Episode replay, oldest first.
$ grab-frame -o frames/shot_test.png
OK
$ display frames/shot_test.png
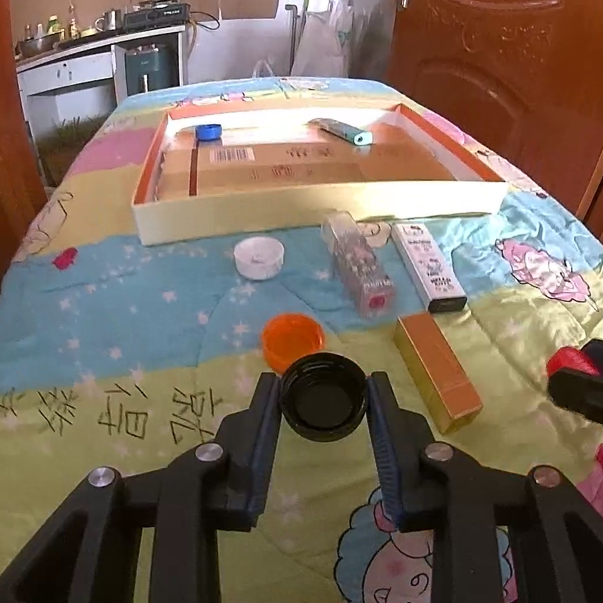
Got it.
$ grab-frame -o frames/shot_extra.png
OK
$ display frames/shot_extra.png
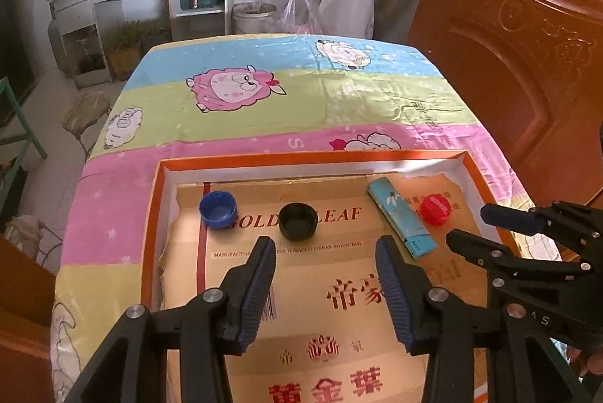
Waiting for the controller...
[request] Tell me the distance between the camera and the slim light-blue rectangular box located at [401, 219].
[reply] 8.7 in.
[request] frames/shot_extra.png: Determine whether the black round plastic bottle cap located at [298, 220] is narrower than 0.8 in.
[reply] Nope
